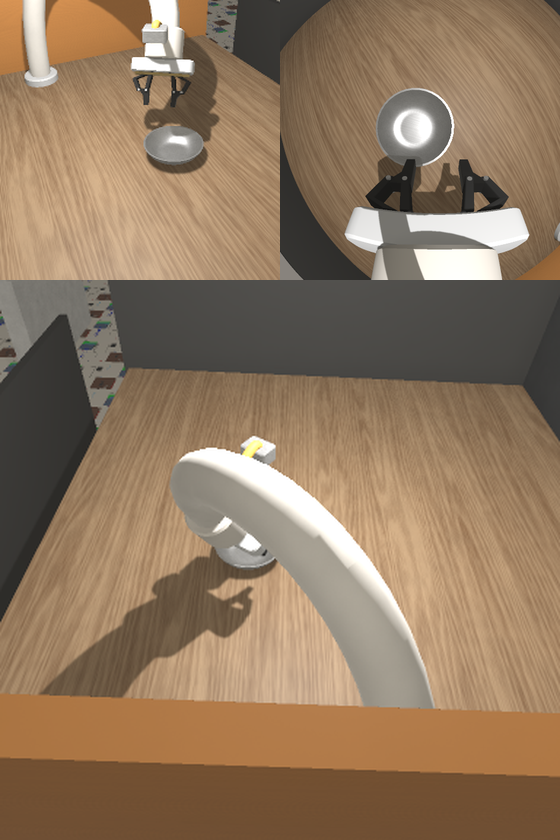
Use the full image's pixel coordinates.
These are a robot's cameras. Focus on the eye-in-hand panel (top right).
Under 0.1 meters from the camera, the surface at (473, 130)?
no
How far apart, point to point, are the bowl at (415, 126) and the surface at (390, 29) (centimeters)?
Around 23.4 centimeters.
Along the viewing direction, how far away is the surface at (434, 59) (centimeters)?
About 22.5 centimeters.
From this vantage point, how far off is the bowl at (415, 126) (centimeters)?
22.4 centimeters.
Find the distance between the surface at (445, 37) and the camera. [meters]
I'd estimate 0.223 meters.
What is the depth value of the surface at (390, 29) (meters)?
The surface at (390, 29) sits about 0.238 meters away.
